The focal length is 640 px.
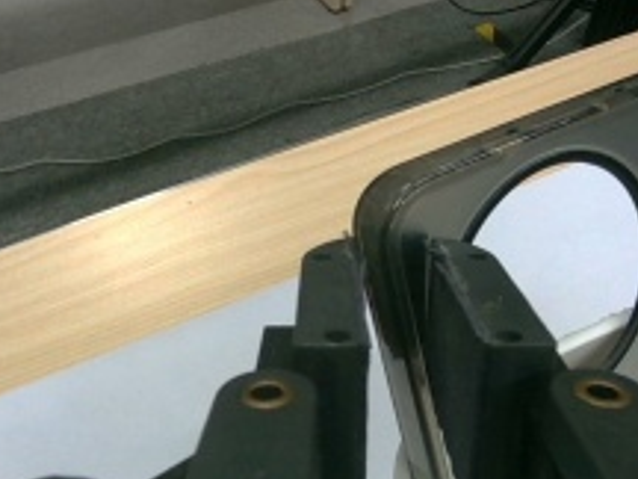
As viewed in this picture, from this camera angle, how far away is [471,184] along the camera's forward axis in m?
0.091

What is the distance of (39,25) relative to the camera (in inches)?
69.15

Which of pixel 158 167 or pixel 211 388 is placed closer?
pixel 211 388

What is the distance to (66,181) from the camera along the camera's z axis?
4.378 feet

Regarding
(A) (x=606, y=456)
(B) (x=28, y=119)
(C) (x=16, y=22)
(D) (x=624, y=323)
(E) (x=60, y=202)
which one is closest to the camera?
(A) (x=606, y=456)

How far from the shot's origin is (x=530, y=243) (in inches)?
11.06

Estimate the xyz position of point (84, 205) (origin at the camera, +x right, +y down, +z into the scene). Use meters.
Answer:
(-0.464, -0.067, 1.287)

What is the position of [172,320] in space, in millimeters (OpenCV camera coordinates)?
(-65, 36, 289)

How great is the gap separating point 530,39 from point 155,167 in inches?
34.04

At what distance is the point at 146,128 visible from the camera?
143.5 cm

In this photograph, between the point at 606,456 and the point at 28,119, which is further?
the point at 28,119

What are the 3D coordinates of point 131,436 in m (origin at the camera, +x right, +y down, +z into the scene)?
(-0.067, 0.070, 0.230)

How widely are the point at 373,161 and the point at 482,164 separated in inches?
10.62

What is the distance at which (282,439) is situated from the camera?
62 mm

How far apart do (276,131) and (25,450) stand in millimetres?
1227

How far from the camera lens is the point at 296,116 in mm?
1443

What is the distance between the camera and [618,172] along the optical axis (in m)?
0.119

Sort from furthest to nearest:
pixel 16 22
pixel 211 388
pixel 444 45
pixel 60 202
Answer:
1. pixel 16 22
2. pixel 444 45
3. pixel 60 202
4. pixel 211 388

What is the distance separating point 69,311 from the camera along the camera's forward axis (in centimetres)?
29.5

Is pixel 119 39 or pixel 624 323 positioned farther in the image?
pixel 119 39

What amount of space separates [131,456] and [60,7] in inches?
73.53

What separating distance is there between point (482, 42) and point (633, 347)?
1607 mm

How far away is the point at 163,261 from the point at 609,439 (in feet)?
0.895
